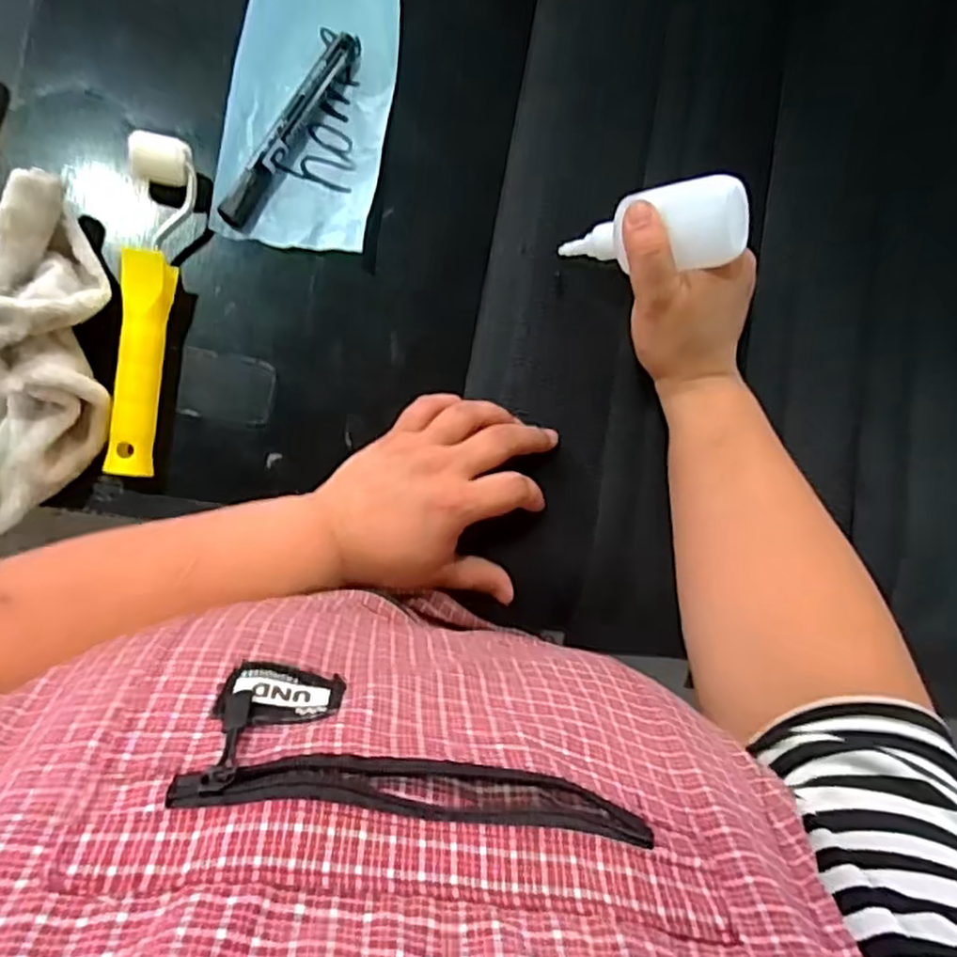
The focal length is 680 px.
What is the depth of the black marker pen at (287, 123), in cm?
43.3
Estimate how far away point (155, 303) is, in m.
0.389
